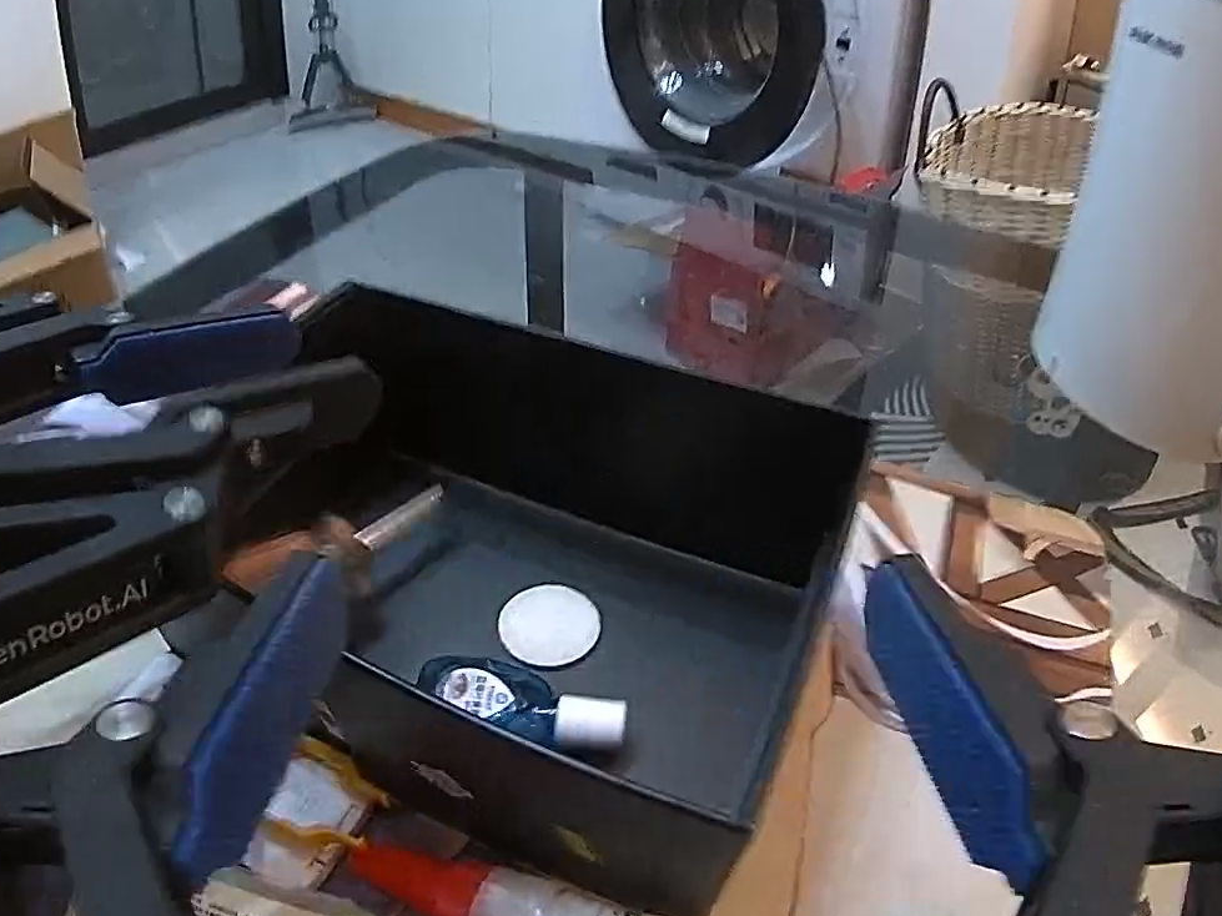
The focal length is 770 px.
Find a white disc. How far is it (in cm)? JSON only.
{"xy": [549, 624], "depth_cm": 22.9}
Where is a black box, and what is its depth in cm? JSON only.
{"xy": [809, 491], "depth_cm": 22.1}
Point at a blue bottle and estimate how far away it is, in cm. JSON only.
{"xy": [503, 690], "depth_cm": 20.0}
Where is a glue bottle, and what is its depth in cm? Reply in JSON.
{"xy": [534, 915], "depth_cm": 13.8}
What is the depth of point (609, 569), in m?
0.251
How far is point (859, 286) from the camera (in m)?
0.507
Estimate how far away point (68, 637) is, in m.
0.078
